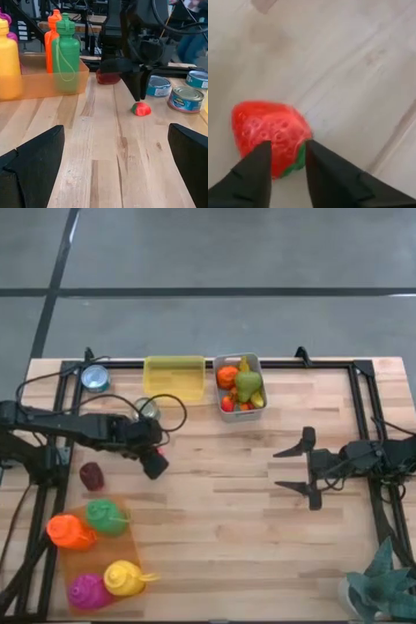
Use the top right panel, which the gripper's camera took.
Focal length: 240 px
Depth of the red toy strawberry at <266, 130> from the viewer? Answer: approximately 0.118 m
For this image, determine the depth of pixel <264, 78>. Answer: approximately 0.140 m
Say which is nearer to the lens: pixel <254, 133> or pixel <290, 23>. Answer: pixel <254, 133>
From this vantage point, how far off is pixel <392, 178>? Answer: approximately 0.159 m
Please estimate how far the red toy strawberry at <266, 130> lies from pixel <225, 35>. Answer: approximately 0.062 m
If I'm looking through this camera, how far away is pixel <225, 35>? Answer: approximately 0.135 m
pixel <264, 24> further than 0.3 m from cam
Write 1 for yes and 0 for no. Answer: 0
